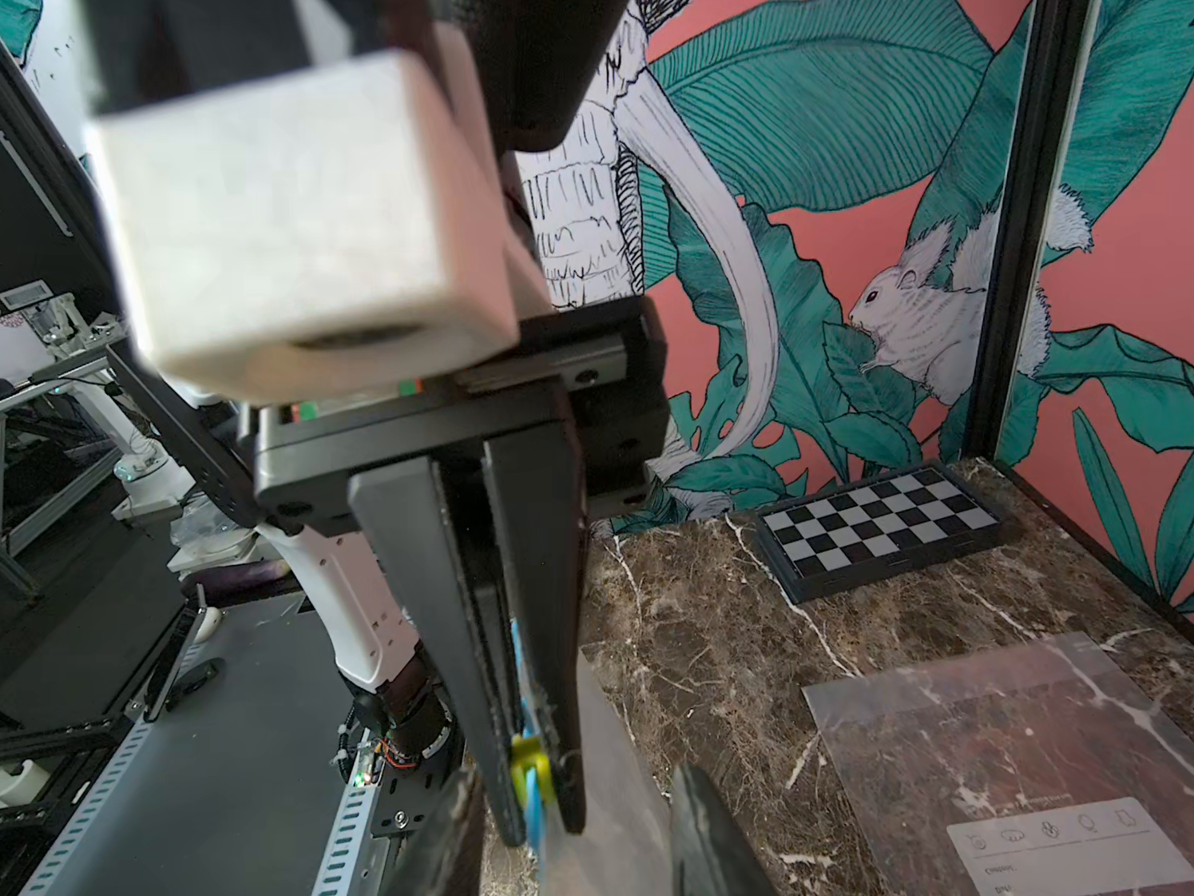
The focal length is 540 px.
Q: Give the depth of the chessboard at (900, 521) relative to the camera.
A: ~631 mm
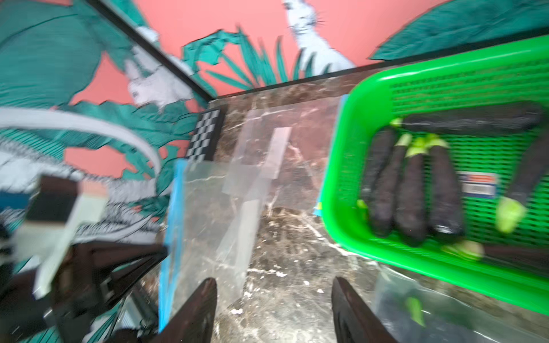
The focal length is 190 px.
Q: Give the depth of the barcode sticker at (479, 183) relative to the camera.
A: ~269 mm
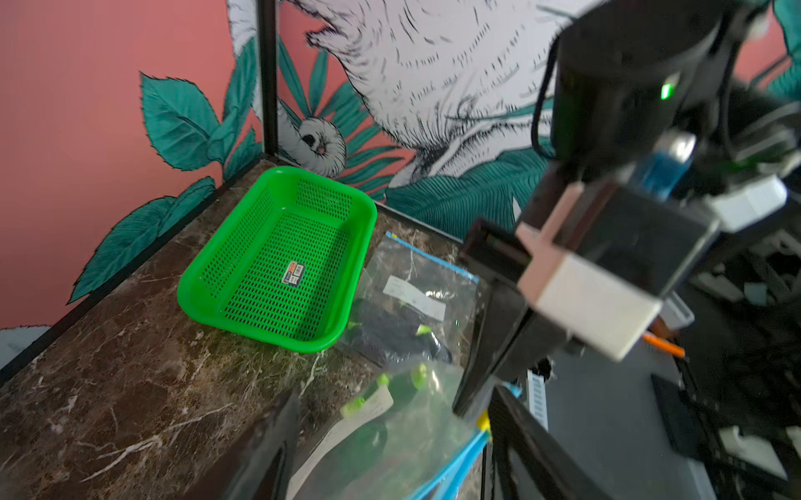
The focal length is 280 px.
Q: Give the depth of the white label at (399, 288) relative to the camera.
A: ~612 mm
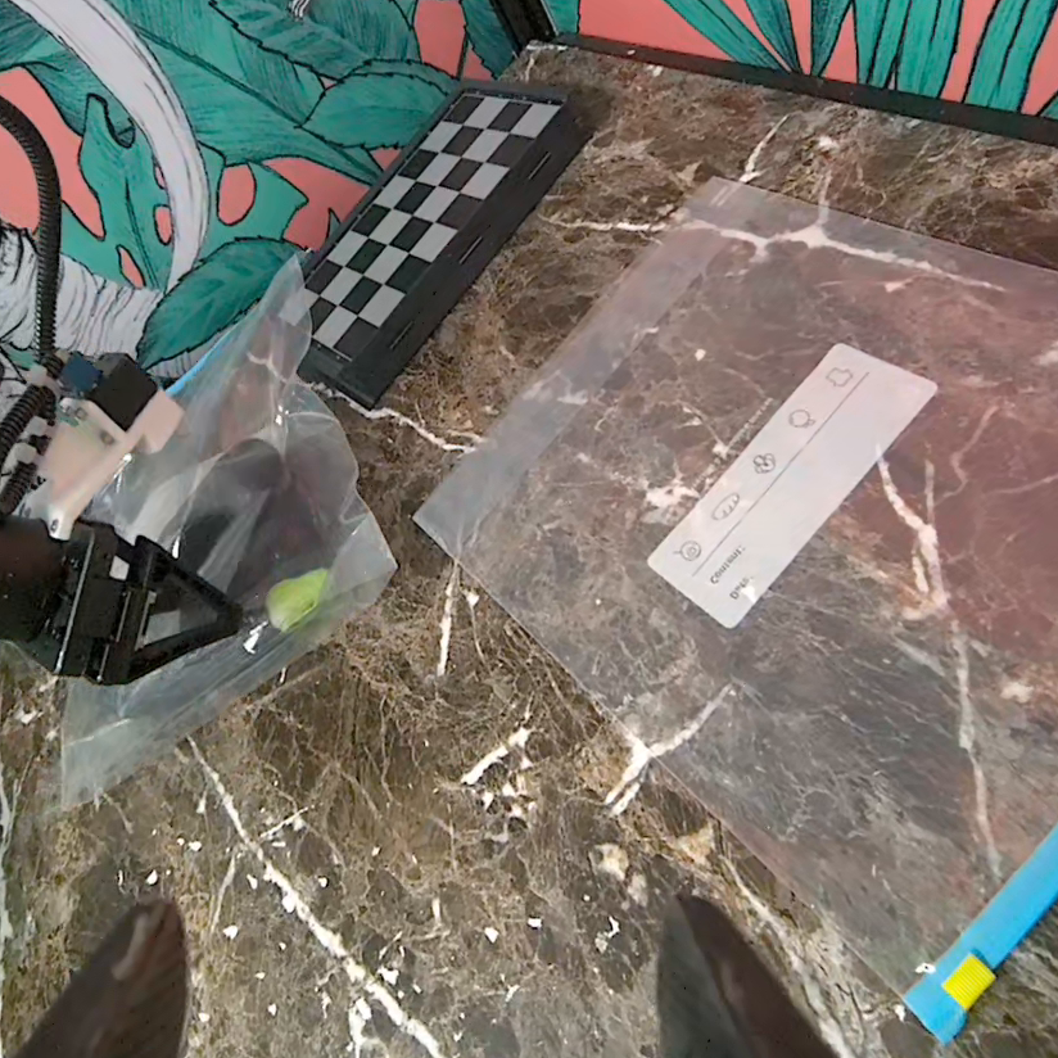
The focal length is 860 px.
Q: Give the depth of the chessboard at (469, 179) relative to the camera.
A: ~607 mm
